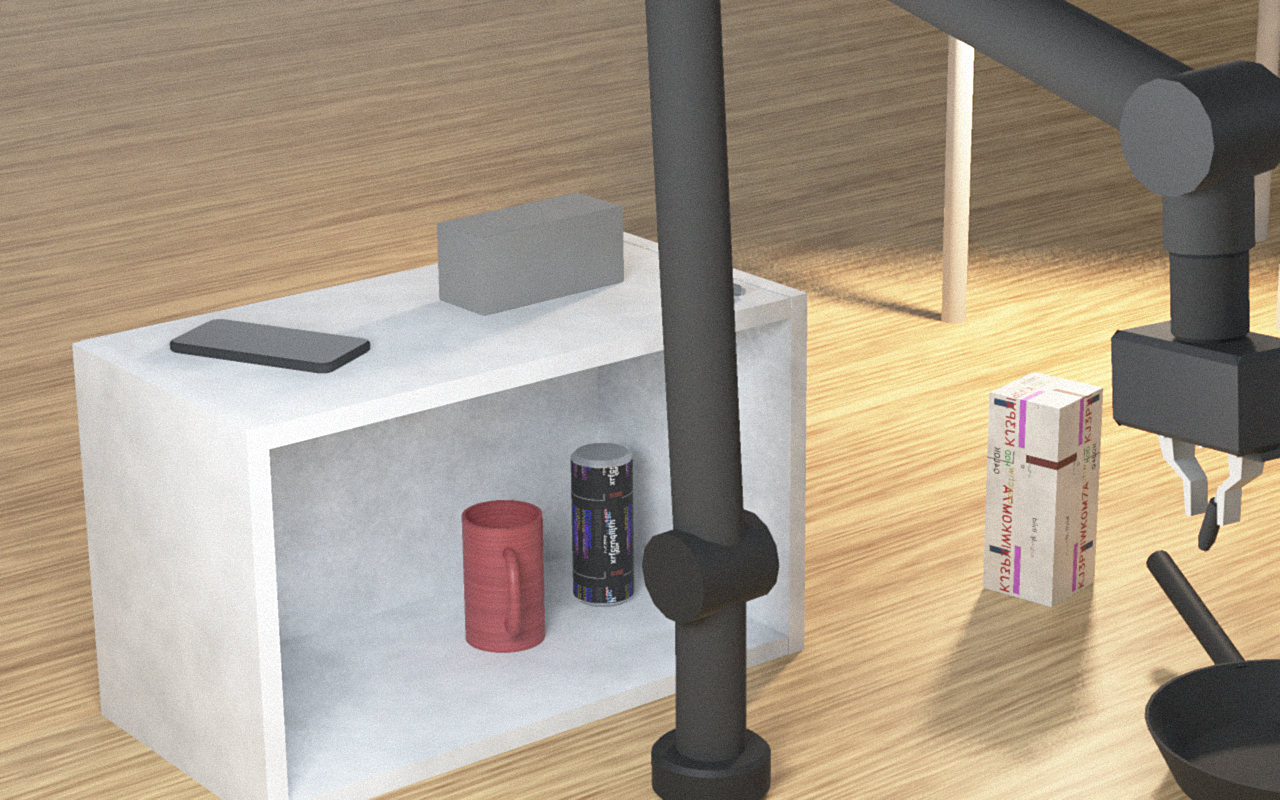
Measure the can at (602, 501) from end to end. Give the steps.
True size ≈ 14.1 cm
Opposite edges: (601, 443), (604, 606)
Size in pixels = √((604 − 601)² + (606 − 443)²) = 163 px
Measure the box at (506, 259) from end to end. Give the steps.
True size ≈ 15.7 cm
Opposite edges: (438, 274), (622, 234)
Size in pixels = √((622 − 438)² + (274 − 234)²) = 188 px
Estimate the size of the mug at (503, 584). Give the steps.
True size ≈ 12.8 cm
Opposite edges: (501, 500), (505, 652)
Size in pixels = √((505 − 501)² + (652 − 500)²) = 152 px
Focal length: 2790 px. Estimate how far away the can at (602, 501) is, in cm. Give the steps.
Depth = focal length × true size / size in pixels = 2790 × 14.1 / 163 = 241.3 cm
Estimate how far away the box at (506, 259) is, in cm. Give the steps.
Depth = focal length × true size / size in pixels = 2790 × 15.7 / 188 = 233.0 cm
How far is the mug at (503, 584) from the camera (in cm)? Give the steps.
Depth = focal length × true size / size in pixels = 2790 × 12.8 / 152 = 234.9 cm
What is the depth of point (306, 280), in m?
3.412
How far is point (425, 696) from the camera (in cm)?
223.2
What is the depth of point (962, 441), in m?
2.839
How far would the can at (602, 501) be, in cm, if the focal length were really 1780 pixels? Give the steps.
Depth = focal length × true size / size in pixels = 1780 × 14.1 / 163 = 154.0 cm
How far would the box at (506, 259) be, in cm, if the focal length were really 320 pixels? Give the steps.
Depth = focal length × true size / size in pixels = 320 × 15.7 / 188 = 26.7 cm
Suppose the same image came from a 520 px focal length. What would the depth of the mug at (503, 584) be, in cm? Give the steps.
Depth = focal length × true size / size in pixels = 520 × 12.8 / 152 = 43.8 cm
